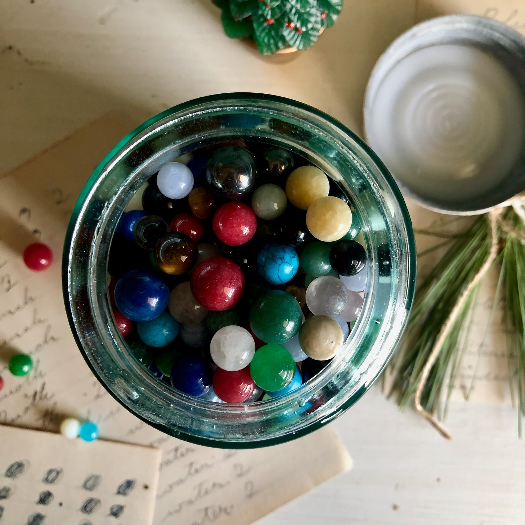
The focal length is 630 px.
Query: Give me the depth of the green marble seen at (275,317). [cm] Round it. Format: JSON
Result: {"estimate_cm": 15}
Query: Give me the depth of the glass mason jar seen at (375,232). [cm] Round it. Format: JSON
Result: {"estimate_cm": 17}
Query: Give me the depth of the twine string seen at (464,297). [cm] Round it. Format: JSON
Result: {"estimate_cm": 19}
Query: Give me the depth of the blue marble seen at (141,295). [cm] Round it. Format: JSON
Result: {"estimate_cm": 16}
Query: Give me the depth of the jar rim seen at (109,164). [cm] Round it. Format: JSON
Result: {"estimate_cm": 16}
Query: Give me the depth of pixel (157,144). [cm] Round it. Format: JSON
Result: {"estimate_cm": 16}
